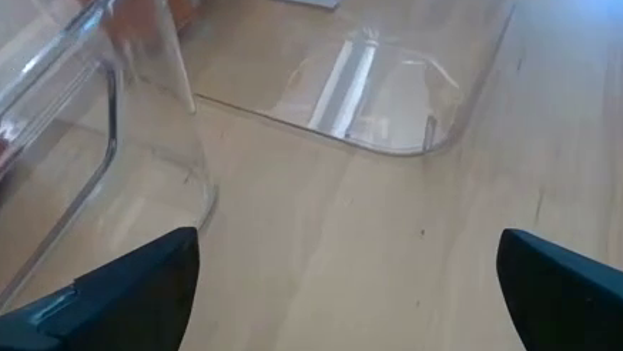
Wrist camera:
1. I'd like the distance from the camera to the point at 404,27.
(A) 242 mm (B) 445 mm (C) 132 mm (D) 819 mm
(A)
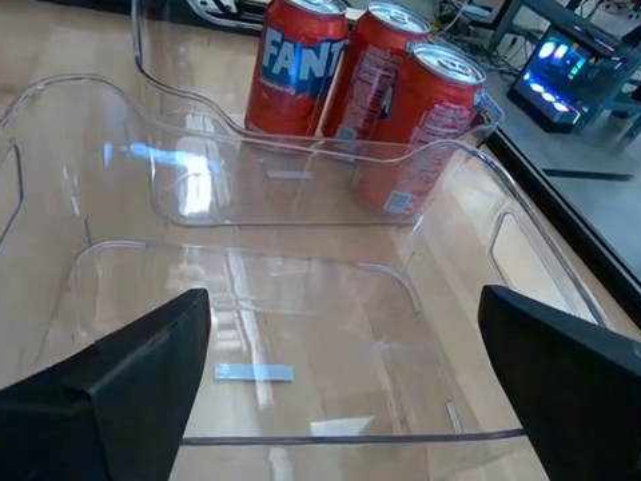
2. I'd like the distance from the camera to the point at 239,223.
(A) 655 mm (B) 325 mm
(B)
